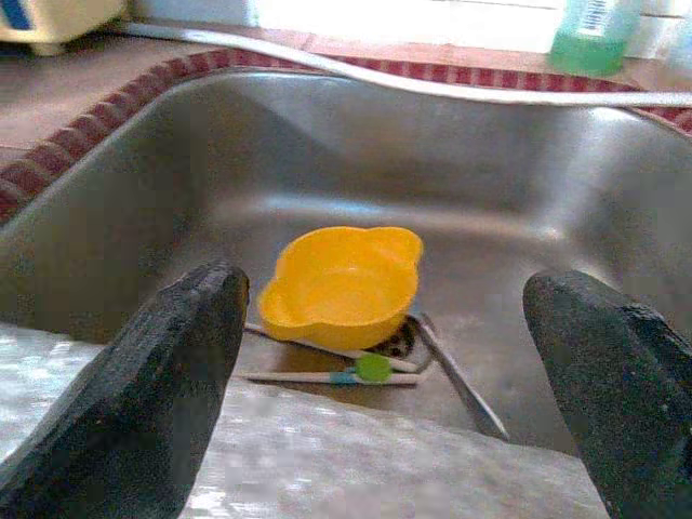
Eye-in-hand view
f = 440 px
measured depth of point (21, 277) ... 21.2cm
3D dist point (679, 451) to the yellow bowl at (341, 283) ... 29.2cm
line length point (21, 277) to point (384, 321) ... 20.9cm
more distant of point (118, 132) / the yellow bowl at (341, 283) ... the yellow bowl at (341, 283)
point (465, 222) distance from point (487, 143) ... 8.1cm
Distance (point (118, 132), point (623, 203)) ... 39.5cm
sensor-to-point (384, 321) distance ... 30.2cm
